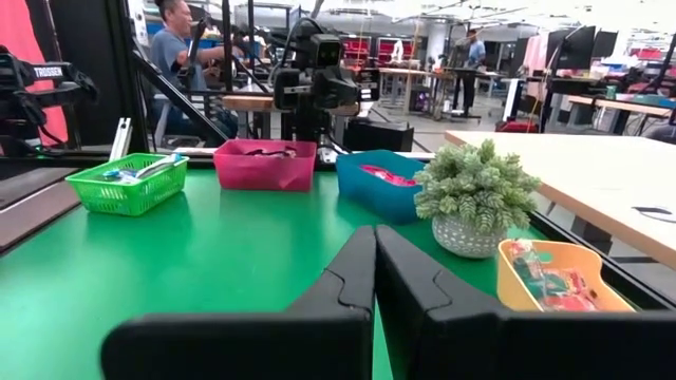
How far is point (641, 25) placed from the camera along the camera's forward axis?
3.826 m

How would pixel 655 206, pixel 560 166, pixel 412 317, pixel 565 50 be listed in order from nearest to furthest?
pixel 412 317
pixel 655 206
pixel 560 166
pixel 565 50

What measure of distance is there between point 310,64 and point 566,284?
504 millimetres

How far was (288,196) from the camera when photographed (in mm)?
610

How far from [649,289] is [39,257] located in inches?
27.32

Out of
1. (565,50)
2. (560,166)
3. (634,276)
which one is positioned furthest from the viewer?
(565,50)

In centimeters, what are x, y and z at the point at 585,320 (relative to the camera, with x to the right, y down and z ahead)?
(2.5, 1.3, 3.4)

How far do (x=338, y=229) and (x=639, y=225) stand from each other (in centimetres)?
45.5

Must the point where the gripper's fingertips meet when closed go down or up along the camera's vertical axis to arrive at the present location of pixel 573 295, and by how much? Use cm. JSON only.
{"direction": "down", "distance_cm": 8.0}

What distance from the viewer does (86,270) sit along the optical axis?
381 mm

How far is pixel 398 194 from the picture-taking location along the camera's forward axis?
1.704 ft

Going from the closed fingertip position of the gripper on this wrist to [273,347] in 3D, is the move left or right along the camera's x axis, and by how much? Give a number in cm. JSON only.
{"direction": "left", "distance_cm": 1.7}

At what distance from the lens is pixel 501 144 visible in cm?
105.1

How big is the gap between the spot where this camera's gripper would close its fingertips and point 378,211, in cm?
44.7

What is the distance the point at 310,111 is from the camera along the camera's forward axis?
0.712 metres

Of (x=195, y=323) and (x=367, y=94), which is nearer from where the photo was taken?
(x=195, y=323)

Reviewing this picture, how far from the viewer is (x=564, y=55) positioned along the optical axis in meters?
3.270

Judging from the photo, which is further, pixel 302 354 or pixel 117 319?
pixel 117 319

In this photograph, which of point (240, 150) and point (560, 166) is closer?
point (240, 150)

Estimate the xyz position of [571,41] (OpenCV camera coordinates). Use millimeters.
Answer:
(2227, -1396, 3205)

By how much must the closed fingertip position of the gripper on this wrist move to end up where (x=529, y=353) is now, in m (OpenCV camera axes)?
(0.009, -0.002, -0.074)

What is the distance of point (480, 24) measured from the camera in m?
4.409

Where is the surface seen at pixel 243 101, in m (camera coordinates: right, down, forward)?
(-0.646, -0.608, 2.377)

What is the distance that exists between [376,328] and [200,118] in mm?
609

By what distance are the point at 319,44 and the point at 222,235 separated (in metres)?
0.343

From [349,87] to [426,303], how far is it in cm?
50.3

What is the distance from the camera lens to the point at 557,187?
2.200 feet
